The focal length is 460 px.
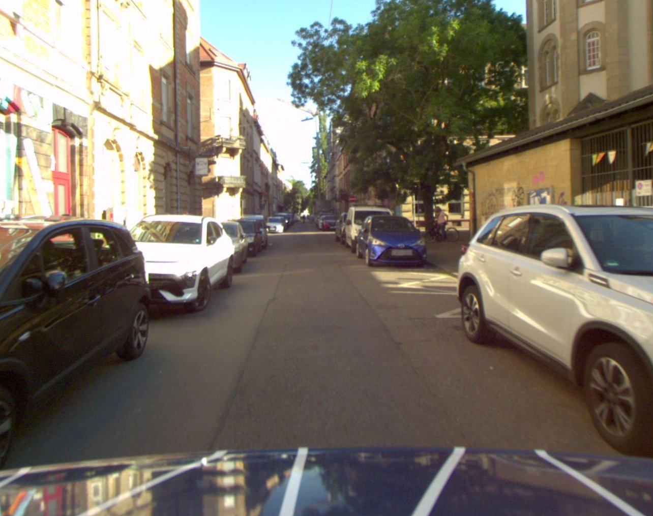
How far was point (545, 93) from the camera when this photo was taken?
2098cm

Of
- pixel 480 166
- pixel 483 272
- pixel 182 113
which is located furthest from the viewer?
pixel 182 113

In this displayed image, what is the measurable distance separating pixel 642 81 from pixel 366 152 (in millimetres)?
11779

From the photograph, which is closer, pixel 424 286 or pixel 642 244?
pixel 642 244

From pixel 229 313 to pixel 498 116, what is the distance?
2556 centimetres

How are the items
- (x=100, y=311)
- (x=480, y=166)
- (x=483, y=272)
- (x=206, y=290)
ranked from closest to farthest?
(x=100, y=311), (x=483, y=272), (x=206, y=290), (x=480, y=166)

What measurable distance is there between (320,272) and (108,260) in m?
8.95

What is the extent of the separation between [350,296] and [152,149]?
11.5 m

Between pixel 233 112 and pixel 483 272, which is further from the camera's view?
pixel 233 112

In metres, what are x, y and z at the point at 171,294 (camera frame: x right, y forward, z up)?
(-2.38, 7.03, -0.53)

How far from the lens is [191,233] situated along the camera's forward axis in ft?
28.0

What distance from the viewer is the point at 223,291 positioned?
400 inches

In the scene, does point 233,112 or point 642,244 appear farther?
point 233,112

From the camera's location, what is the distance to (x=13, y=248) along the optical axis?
3.47 m

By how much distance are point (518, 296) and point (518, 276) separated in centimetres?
29

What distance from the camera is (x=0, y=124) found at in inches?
349

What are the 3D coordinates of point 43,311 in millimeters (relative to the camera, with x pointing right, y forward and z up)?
(-1974, 3163, -366)

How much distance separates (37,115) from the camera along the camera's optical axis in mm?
9749

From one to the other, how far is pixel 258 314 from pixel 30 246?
4630 millimetres

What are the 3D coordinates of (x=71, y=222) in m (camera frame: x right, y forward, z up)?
(-6.71, 11.79, 0.94)

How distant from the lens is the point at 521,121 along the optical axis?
29524 mm

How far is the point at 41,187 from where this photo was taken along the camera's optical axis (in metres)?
9.94

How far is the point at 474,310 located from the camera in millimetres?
5429
